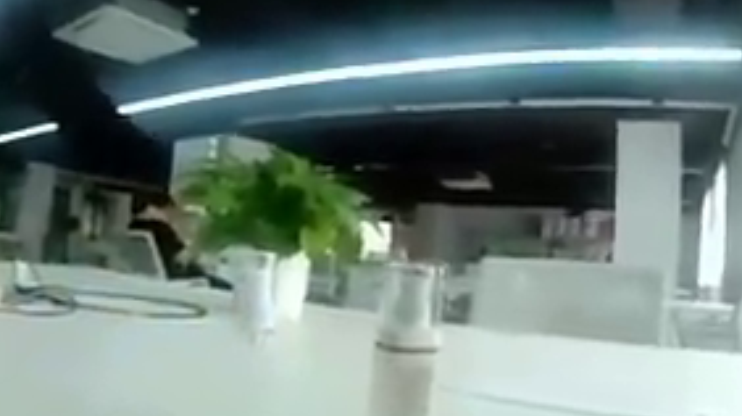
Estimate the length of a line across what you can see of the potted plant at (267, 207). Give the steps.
Physical size ~ 26.1 cm
Edge pixels: (217, 158), (317, 255)
Size in the image = sqrt((317 - 217)**2 + (255 - 158)**2) = 139 px
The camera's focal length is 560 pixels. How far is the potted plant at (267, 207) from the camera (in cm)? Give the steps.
Distance from the camera = focal length * physical size / size in the image = 560 * 26.1 / 139 = 105.2 cm
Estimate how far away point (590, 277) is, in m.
1.173
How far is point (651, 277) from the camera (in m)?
1.091
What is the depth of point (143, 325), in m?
0.812
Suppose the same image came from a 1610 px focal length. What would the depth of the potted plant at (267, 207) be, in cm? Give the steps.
Distance from the camera = focal length * physical size / size in the image = 1610 * 26.1 / 139 = 302.3 cm
